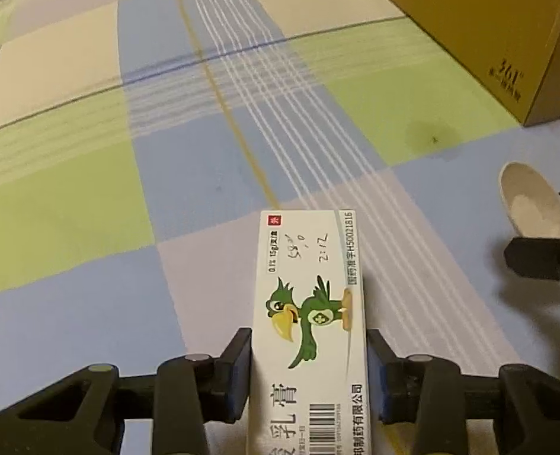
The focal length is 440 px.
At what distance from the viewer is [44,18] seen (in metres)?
0.43

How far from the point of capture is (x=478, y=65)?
0.31 meters

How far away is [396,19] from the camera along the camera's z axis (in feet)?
1.25

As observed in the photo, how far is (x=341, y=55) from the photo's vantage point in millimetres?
342

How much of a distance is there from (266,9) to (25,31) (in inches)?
11.11

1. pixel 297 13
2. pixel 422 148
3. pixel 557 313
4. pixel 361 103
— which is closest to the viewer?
pixel 557 313

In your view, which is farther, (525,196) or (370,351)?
(525,196)

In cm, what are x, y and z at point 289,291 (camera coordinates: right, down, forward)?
(0.3, 2.2, 15.1)

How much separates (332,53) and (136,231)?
21.6 centimetres

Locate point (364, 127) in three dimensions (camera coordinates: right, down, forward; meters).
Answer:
(0.056, -0.068, 0.289)

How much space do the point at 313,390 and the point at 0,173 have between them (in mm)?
281

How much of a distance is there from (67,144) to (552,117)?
1.196 ft

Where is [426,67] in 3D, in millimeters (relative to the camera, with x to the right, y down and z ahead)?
(119, -132, 332)

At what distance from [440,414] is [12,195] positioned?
11.66 inches

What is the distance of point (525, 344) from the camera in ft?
0.63

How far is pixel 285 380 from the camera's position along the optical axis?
0.13 metres

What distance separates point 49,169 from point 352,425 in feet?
0.86

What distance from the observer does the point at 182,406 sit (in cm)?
8.0

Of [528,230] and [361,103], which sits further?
[361,103]

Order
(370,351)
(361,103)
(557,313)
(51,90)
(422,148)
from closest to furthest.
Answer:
(370,351) < (557,313) < (422,148) < (361,103) < (51,90)

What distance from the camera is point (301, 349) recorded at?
0.14 meters

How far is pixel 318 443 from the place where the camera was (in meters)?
0.12

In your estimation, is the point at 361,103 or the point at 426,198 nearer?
the point at 426,198
